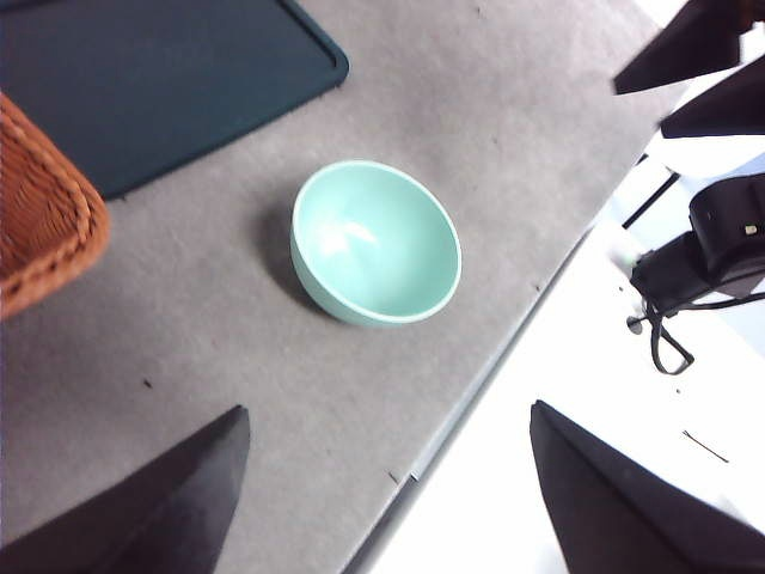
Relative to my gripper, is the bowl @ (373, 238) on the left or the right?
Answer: Left
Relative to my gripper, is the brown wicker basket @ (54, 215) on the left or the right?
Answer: Left
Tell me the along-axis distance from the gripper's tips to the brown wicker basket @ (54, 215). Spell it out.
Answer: Seventeen centimetres
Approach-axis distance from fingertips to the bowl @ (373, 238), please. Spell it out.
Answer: Thirty centimetres
